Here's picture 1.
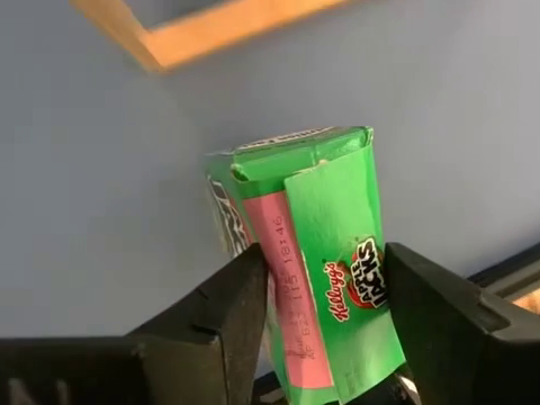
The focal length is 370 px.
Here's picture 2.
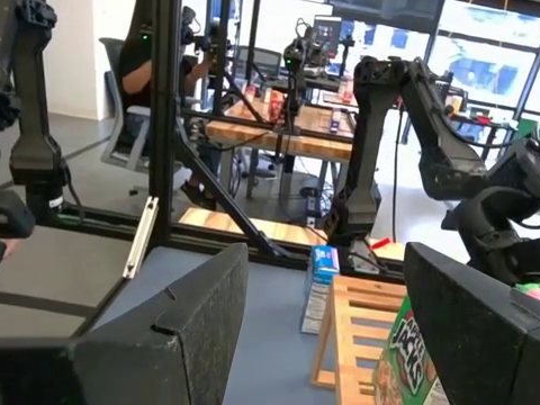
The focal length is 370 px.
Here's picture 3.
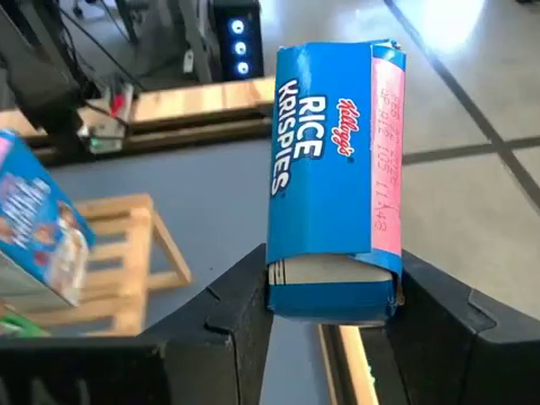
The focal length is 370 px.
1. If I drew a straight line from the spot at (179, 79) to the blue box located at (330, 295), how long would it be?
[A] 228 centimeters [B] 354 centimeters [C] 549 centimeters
[A]
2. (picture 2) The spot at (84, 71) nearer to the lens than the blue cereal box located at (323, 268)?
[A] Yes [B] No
[B]
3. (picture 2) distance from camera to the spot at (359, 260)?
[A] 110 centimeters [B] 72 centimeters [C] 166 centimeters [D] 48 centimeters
[B]
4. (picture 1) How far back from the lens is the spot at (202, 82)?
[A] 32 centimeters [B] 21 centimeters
[B]
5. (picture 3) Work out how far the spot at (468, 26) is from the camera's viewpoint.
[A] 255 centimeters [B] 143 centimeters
[A]
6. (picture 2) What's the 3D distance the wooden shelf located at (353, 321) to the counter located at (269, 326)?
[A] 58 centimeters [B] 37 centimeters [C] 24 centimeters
[C]
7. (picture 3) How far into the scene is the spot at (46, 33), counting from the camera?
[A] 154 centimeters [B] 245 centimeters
[A]
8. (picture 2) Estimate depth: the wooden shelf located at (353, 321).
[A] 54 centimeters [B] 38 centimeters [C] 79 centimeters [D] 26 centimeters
[B]
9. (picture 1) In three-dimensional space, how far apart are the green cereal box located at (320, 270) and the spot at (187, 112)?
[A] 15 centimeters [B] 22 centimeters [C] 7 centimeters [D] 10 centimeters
[A]
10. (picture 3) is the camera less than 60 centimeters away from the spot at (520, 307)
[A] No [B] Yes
[A]
